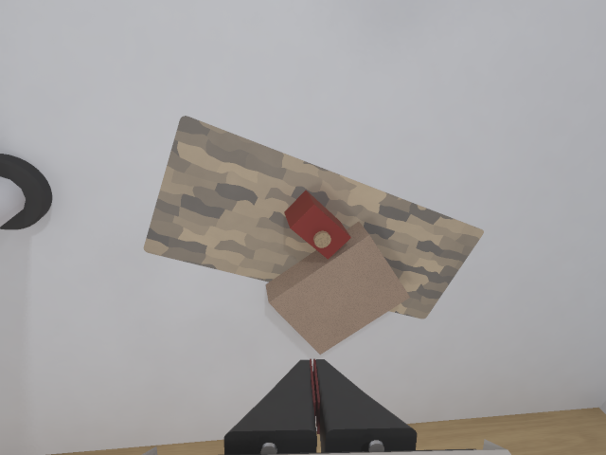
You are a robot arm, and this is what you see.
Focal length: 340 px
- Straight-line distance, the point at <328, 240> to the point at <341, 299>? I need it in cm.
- about 11.7 cm
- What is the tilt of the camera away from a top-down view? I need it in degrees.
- about 29°
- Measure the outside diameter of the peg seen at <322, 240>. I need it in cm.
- about 2.3 cm
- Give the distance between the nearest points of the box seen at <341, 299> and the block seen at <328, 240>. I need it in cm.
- about 1.0 cm
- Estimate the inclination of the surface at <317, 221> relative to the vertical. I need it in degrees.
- about 90°
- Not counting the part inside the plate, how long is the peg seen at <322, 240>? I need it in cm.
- about 0.6 cm
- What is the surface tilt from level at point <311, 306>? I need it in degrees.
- about 0°
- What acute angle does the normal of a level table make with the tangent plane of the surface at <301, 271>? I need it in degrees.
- about 0°
